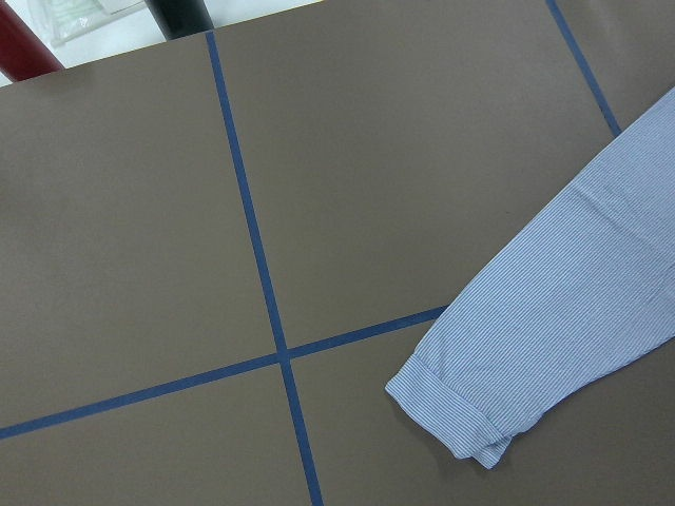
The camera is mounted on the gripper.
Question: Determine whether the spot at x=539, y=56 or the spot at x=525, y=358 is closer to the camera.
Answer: The spot at x=525, y=358.

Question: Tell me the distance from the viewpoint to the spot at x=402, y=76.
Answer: 0.558 m.

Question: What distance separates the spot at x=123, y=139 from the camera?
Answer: 0.554 m.

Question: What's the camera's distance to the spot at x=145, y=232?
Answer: 0.520 m.

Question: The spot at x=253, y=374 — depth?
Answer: 0.471 m.

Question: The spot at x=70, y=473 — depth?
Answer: 0.455 m.

